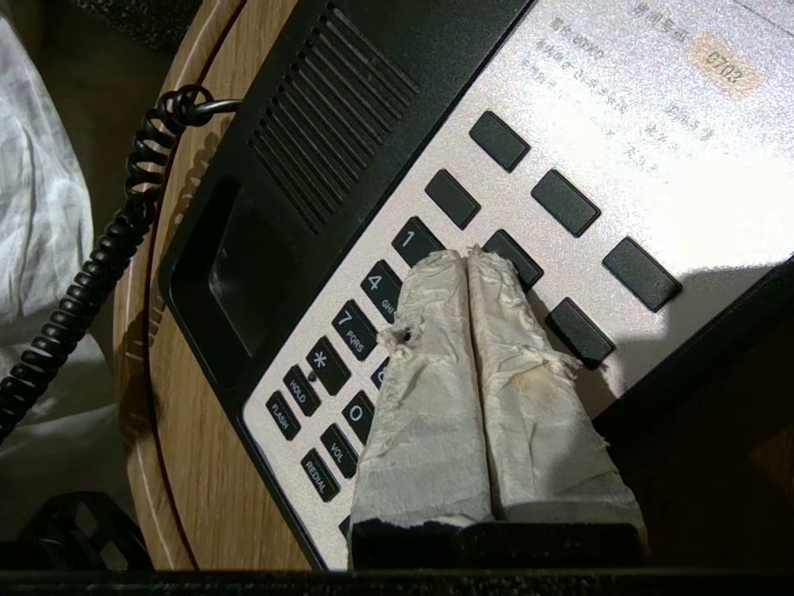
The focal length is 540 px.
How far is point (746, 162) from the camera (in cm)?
9.8
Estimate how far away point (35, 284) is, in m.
0.392
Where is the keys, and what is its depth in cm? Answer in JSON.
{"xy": [350, 331], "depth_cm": 15.6}
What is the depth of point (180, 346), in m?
0.253
